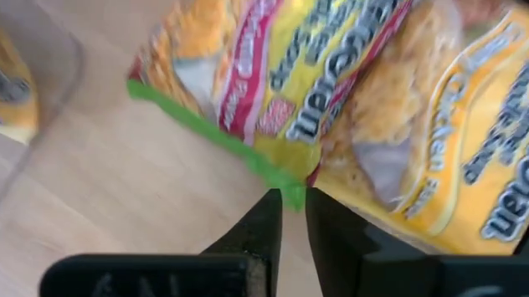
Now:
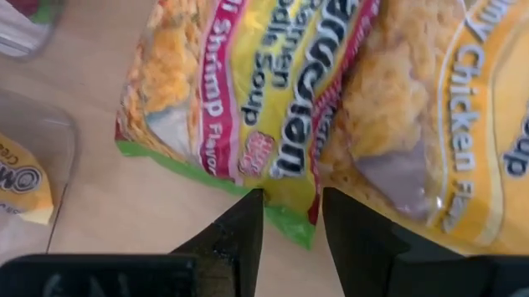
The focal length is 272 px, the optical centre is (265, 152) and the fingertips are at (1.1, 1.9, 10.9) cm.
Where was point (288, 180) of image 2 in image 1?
[300, 144]
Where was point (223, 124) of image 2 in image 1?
[250, 83]
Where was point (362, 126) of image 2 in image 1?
[365, 117]
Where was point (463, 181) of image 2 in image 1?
[431, 179]
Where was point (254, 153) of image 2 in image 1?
[274, 115]
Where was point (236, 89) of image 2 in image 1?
[269, 56]
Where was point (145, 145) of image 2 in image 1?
[158, 89]
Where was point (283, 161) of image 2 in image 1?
[300, 126]
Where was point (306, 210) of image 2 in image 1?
[306, 176]
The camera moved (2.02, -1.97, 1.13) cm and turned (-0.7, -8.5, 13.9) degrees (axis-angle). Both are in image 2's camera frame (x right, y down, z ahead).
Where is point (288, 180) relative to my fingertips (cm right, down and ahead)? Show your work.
In image 1: (300, 144)
Lens distortion: small
Without the rotation = (300, 144) rotated by (0.7, 8.5, -13.9) degrees = (338, 127)
Parallax in y = 127 − 180 = -53 px
Pixels from centre = 127 − 152 = -25 px
Depth = (focal length × move down − pixels from centre × move ahead) ÷ parallax = (272 × (-1.97) − (-25) × 1.13) ÷ (-53) = (-535.84 − (-28.25)) ÷ (-53) = -507.59 ÷ (-53) = 9.6 cm
Right of the camera = (x − centre x) × depth ÷ focal length = (288 − 265) × 9.6 ÷ 272 = 0.8 cm
Down from the camera = (y − centre y) × depth ÷ focal length = (180 − 152) × 9.6 ÷ 272 = 1.0 cm
From the fingertips = (right, down, depth) − fingertips = (0.8, 1.0, 9.6) − (1.1, 1.9, 10.9) = (-0.3, -0.9, -1.3) cm
Between the fingers? maybe
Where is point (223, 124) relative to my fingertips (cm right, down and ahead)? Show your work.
In image 1: (250, 83)
Lens distortion: small
Without the rotation = (250, 83) rotated by (0.7, 8.5, -13.9) degrees = (273, 80)
Parallax in x = 273 − 223 = 50 px
Pixels from centre = 273 − 265 = 8 px
Depth = (focal length × move right − pixels from centre × move ahead) ÷ parallax = (272 × 2.02 − 8 × 1.13) ÷ 50 = (549.44 − 9.04) ÷ 50 = 540.4 ÷ 50 = 10.8 cm
Right of the camera = (x − centre x) × depth ÷ focal length = (223 − 265) × 10.8 ÷ 272 = -1.7 cm
Down from the camera = (y − centre y) × depth ÷ focal length = (124 − 152) × 10.8 ÷ 272 = -1.1 cm
From the fingertips = (right, down, depth) − fingertips = (-1.7, -1.1, 10.8) − (1.1, 1.9, 10.9) = (-2.8, -3.0, -0.1) cm
Between the fingers? no
